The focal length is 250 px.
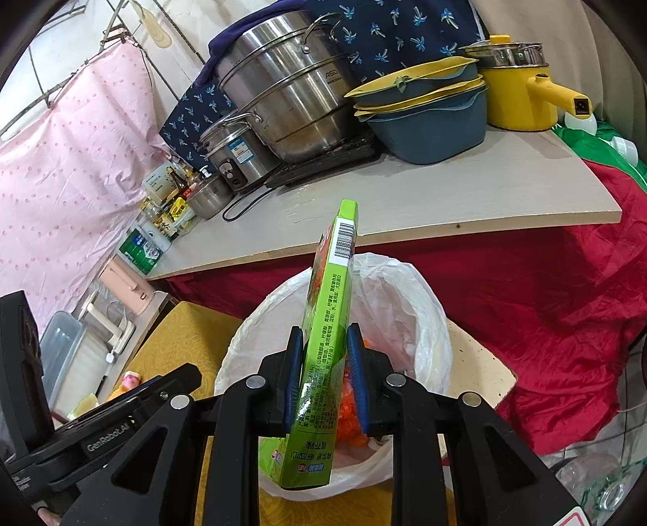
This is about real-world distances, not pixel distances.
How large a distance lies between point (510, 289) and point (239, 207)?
2.353ft

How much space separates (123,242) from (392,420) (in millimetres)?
1300

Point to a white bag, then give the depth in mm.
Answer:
[404, 291], 211 mm

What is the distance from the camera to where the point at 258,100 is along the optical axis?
1.287ft

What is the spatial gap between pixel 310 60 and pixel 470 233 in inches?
16.05

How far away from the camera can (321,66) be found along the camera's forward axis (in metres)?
0.357

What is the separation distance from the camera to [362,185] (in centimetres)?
39.0

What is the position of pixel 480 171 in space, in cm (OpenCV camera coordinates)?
(20.5, -13.3, 26.7)

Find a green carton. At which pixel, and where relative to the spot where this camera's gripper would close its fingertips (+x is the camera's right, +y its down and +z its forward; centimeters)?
(328, 344), offset (0.0, -0.5, -2.2)

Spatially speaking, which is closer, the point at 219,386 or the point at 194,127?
the point at 219,386

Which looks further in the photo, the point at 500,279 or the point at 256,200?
the point at 256,200

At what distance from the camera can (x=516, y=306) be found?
0.401 metres

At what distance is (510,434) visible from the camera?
4.4 centimetres

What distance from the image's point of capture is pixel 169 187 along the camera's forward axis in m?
1.066

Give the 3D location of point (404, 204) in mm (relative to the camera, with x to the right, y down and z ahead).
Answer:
(100, -85, 298)

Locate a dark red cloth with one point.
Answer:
(546, 304)

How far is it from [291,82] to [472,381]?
2.019 feet

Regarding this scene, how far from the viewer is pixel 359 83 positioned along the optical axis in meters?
0.420

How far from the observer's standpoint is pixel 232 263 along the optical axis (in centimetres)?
46.6

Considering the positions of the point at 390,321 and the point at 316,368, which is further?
the point at 390,321
